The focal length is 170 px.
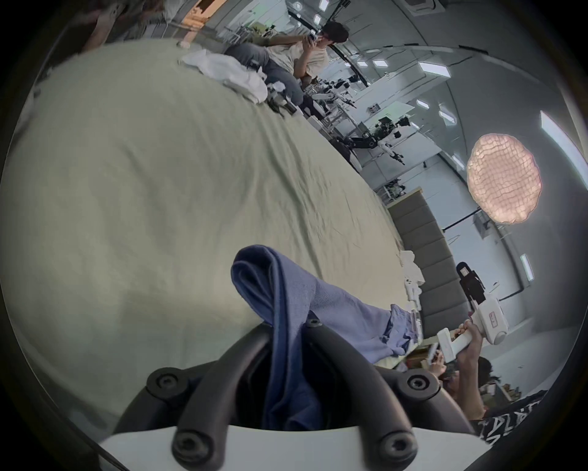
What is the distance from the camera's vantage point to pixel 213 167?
0.25 metres

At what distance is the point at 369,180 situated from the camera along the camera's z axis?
10.292ft

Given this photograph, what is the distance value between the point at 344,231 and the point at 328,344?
1.547 feet

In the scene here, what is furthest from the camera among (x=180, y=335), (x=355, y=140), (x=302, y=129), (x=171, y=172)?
(x=355, y=140)

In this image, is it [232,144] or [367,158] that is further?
[367,158]

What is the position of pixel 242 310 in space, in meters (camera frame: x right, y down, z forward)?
(-0.064, 0.092, 0.195)

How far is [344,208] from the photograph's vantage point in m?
0.61

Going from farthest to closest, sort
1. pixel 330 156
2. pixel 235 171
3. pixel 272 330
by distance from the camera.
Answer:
pixel 330 156 > pixel 235 171 > pixel 272 330

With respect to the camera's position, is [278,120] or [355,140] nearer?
[278,120]

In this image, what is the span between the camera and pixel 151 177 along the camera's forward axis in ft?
0.55

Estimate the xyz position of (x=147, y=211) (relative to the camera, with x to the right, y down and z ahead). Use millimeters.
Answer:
(-171, -28, 154)

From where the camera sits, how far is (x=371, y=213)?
2.911 feet

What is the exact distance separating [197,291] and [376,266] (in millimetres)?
603

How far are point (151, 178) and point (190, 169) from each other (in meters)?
0.06

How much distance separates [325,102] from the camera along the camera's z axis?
323.3cm

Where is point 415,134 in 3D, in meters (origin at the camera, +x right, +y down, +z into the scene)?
(2.473, -2.067, 2.588)

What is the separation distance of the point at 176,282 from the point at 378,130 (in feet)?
10.36

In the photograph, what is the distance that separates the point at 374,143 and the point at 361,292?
9.218ft

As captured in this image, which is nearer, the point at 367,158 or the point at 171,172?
the point at 171,172

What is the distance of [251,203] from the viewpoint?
0.28 metres

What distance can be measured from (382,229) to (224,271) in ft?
3.05

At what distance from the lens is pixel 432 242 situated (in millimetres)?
997

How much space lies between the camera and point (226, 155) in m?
0.28
